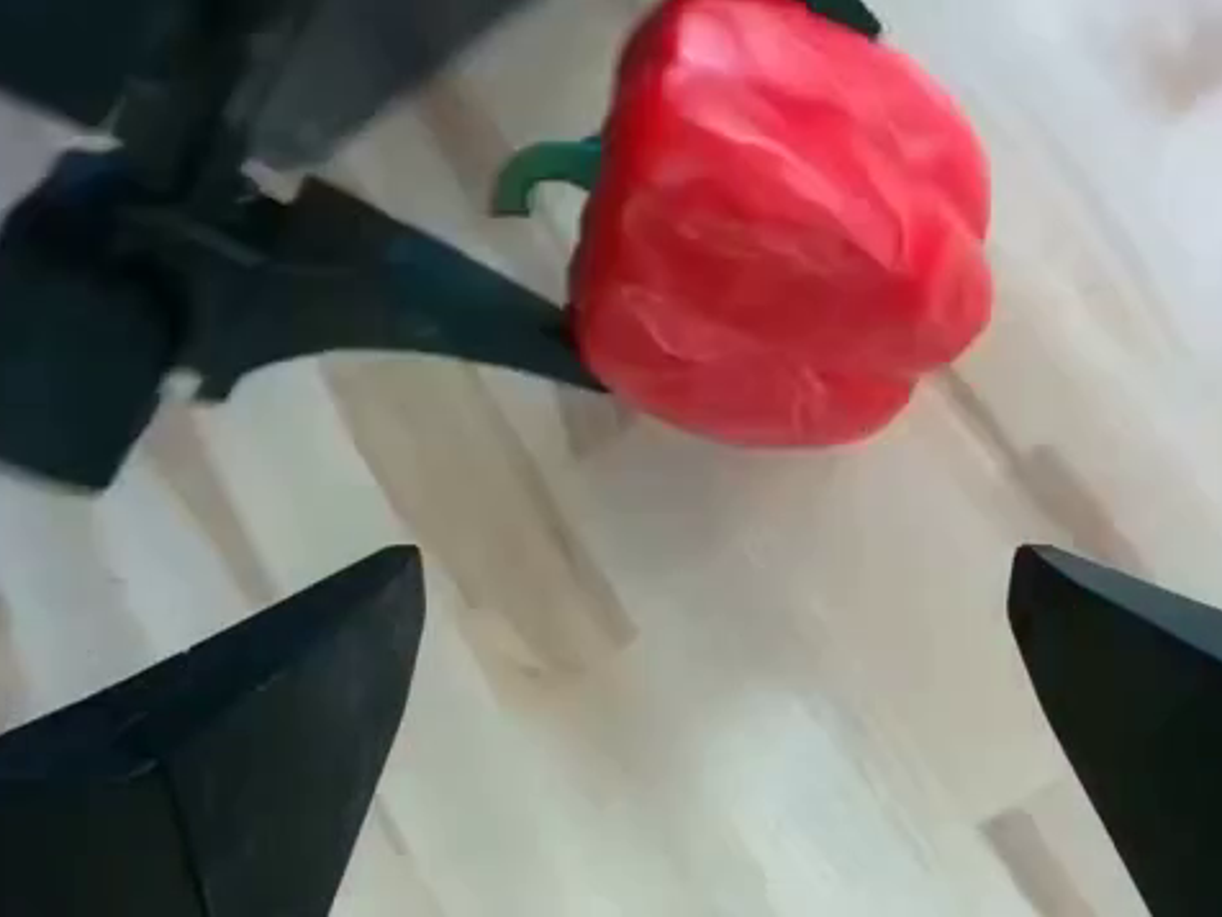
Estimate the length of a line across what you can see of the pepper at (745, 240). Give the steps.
Actual size ≈ 7.7 cm
Opposite edges: (602, 379), (921, 70)
Size in the image = √((921 - 602)² + (379 - 70)²) = 444 px
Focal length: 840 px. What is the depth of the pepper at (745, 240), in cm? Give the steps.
Distance from the camera = focal length × actual size / size in the image = 840 × 7.7 / 444 = 14.6 cm
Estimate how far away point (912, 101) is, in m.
0.141
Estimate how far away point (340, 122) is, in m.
0.259
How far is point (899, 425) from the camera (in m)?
0.211
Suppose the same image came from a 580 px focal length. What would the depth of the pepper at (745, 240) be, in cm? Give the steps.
Distance from the camera = focal length × actual size / size in the image = 580 × 7.7 / 444 = 10.1 cm
